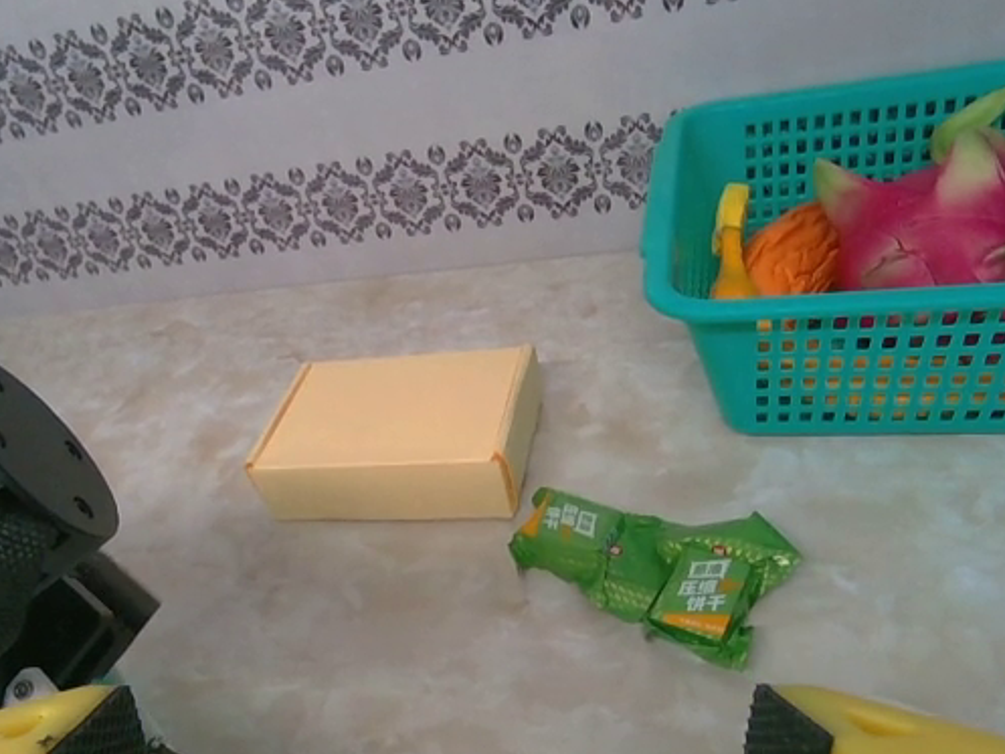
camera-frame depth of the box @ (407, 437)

I'd estimate 43.4 cm.

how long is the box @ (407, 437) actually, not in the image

15.8 cm, roughly.

